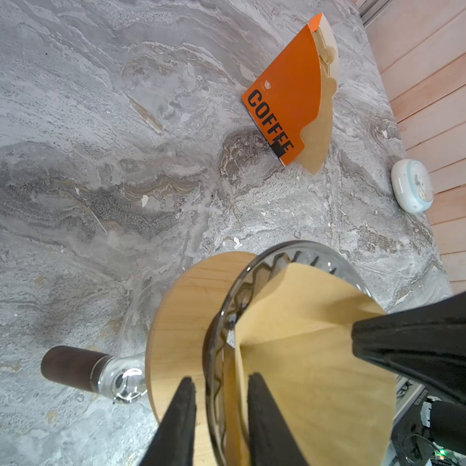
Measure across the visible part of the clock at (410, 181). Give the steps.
Actual span ≈ 10.5 cm
Opposite edges: (406, 159), (417, 213)
Apparent span = √((417 - 406)² + (213 - 159)²) = 55 px
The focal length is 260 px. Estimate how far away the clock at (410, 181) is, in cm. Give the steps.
Distance from the camera = focal length · actual span / apparent span = 260 · 10.5 / 55 = 49.6 cm
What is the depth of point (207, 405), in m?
0.090
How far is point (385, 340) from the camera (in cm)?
11.4
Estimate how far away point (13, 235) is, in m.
0.217
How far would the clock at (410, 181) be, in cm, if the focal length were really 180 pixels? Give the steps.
Distance from the camera = focal length · actual span / apparent span = 180 · 10.5 / 55 = 34.4 cm
